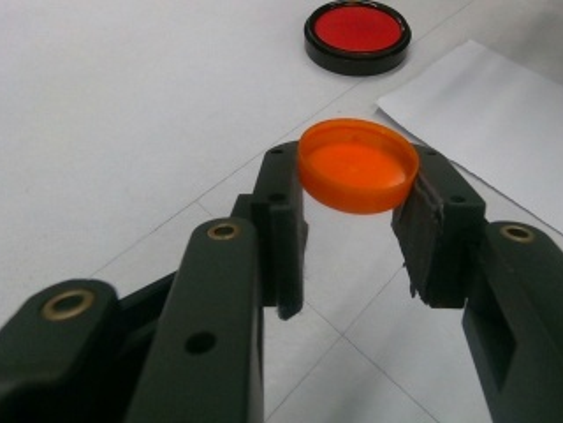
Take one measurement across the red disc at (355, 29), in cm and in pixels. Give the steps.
True size ~ 5.5 cm
Opposite edges: (315, 29), (400, 29)
Apparent size = 400 - 315 = 85 px
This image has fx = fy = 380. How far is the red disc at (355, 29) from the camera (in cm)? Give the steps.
Depth = focal length * true size / apparent size = 380 * 5.5 / 85 = 24.6 cm
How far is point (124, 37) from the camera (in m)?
0.255
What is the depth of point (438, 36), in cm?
26.5
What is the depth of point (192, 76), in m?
0.234
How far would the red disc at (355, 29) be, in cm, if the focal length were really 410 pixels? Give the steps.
Depth = focal length * true size / apparent size = 410 * 5.5 / 85 = 26.5 cm
